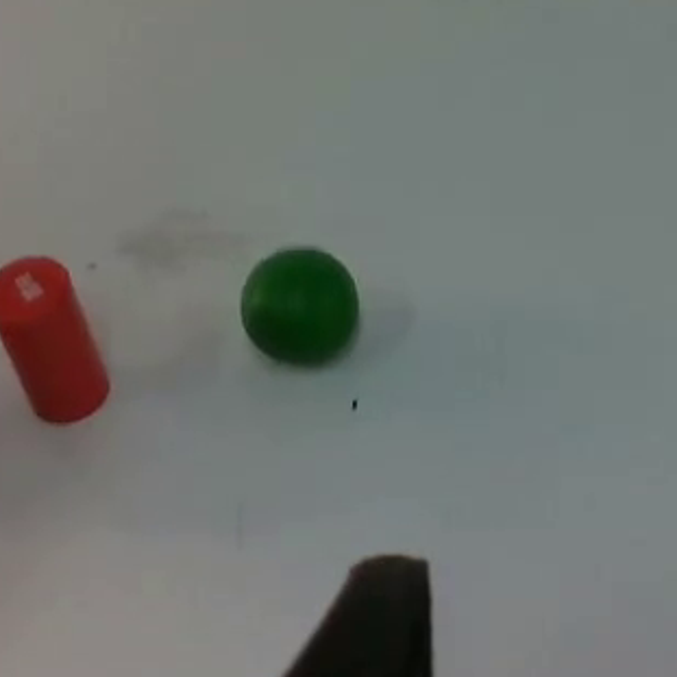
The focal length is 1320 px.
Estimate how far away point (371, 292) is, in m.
0.529
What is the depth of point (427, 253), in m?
0.542
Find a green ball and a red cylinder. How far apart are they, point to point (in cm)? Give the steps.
Green ball: at (299, 292), depth ≈ 48.3 cm
Red cylinder: at (33, 303), depth ≈ 44.8 cm
Difference across the image ≈ 8.4 cm
Depth difference = 48.3 - 44.8 = 3.5 cm
Straight-line distance = sqrt(difference across the image^2 + depth difference^2) = sqrt(8.4^2 + 3.5^2) = 9.1 cm
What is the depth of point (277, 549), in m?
0.451
